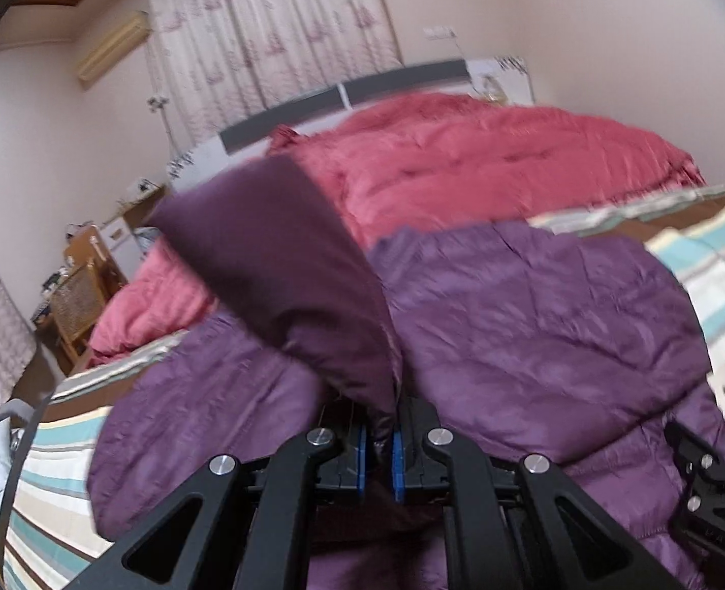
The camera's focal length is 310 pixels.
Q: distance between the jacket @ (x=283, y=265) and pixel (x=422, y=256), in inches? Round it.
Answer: Roughly 9 inches
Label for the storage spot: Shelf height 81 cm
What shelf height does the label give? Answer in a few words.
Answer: 81 cm
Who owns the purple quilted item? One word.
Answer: Unknown
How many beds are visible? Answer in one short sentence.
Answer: There is one bed.
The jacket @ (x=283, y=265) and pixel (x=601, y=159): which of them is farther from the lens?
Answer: Pixel (x=601, y=159)
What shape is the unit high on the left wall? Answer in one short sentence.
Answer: It is a long rectangular box.
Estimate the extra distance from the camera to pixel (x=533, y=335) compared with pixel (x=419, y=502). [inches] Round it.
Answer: Roughly 4 inches
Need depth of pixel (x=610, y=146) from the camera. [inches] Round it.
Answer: Roughly 21 inches
